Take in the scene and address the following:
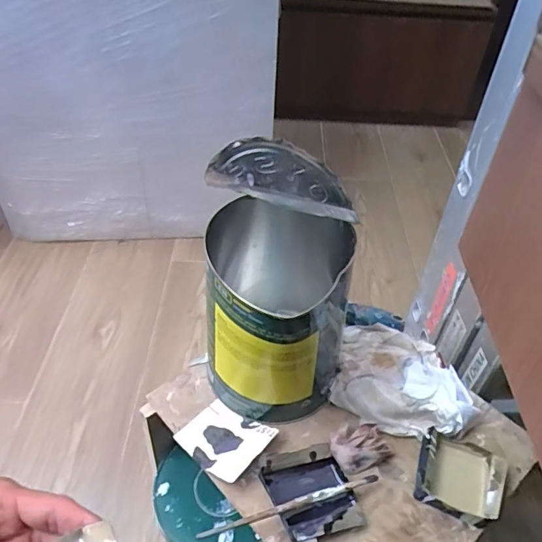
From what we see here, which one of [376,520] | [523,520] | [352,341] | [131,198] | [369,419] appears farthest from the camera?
[131,198]

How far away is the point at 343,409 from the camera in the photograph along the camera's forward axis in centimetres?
57.1

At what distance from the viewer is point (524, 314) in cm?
29.6

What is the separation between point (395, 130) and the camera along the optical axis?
5.078 ft

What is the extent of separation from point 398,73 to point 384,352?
109.5 centimetres

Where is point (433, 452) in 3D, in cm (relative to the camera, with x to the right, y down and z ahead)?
(17.1, 19.1, 51.9)

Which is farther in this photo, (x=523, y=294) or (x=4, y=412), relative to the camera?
(x=4, y=412)

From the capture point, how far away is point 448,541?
0.482 metres

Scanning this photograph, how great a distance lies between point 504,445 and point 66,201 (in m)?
0.935

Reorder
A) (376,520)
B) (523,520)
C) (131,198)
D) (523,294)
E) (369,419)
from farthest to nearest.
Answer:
(131,198) → (523,520) → (369,419) → (376,520) → (523,294)

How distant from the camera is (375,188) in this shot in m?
1.333

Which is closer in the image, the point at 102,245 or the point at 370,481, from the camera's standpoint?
the point at 370,481

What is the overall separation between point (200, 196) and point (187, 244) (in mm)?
122

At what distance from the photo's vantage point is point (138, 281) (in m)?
1.102

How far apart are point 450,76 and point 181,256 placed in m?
0.993

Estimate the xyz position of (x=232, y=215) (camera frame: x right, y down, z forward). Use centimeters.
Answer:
(-4.3, -6.2, 55.0)

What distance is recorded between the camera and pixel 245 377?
0.562 m

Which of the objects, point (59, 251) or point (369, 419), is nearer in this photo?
point (369, 419)

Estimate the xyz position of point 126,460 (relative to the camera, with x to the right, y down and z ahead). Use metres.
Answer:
(-0.242, 0.316, 0.826)

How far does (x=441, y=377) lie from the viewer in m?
0.575

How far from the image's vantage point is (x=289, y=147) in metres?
0.413

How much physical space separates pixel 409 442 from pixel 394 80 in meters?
1.205

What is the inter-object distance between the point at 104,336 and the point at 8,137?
429 mm
